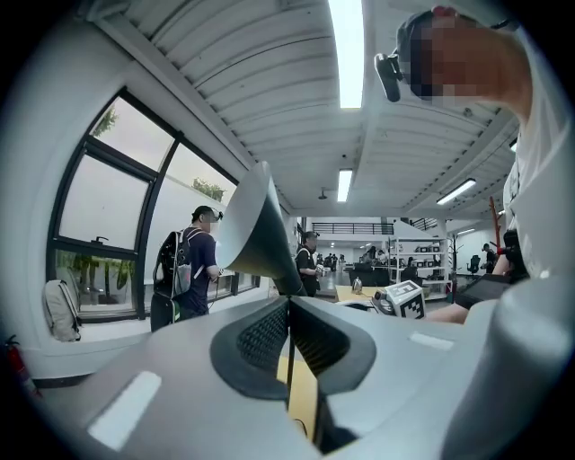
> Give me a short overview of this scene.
This is a wide fisheye view of a bright indoor workspace with a white ribbed ceiling and long strip lights. A grey cone rises in front of the dark gripper jaws, and several people stand or sit around the room. White shelves and a railing are visible farther back.
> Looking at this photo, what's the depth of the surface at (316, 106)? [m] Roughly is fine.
1.2 metres
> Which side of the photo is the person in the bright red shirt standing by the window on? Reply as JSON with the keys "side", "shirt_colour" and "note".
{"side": "left", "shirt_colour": "dark blue", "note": "The person standing by the window wears a dark blue shirt, not a bright red one."}
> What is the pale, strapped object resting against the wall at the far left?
A backpack
